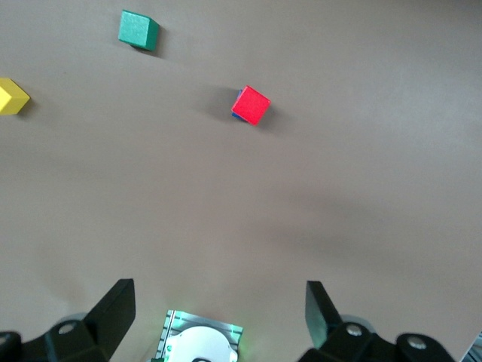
- the red block grasp width: 50mm
- the green cube located at (139,30) distance to camera: 493mm
- gripper opening for the green cube located at (139,30): 63mm
- the red block camera distance: 497mm
